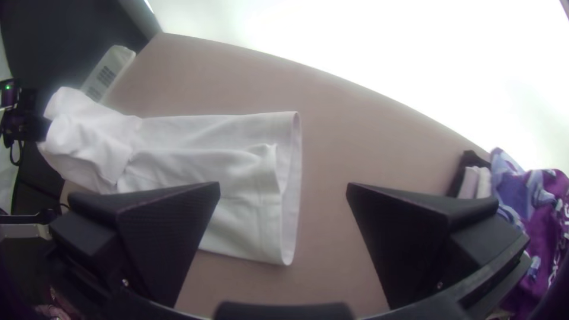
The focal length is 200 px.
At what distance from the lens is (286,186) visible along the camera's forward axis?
26.4cm

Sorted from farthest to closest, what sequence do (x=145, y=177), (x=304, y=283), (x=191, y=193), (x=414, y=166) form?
(x=145, y=177)
(x=414, y=166)
(x=304, y=283)
(x=191, y=193)

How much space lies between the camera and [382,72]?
375 millimetres

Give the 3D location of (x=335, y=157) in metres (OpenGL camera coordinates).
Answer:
(0.068, -0.030, -0.269)

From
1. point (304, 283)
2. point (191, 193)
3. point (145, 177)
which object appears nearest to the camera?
point (191, 193)

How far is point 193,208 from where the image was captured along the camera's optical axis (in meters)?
0.077

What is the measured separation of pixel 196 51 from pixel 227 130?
265mm

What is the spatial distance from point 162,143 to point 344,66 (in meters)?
0.403

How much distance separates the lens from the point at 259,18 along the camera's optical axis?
0.461 m

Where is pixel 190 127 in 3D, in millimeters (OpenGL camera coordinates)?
(-165, 14, -329)

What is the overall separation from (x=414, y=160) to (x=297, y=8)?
14.74 inches

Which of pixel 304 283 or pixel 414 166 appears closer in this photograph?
pixel 304 283

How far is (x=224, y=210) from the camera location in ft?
0.845

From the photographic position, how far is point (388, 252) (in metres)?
0.065

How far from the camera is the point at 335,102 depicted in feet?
0.997

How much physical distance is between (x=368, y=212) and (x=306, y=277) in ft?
0.626

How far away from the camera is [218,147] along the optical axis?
0.299m

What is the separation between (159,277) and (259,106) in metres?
0.295

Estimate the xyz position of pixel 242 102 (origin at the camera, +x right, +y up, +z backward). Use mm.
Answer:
(-71, 57, -337)

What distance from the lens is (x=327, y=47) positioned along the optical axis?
16.76 inches

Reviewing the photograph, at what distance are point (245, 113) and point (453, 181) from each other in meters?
0.342

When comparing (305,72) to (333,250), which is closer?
(333,250)

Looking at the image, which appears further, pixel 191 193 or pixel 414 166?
pixel 414 166
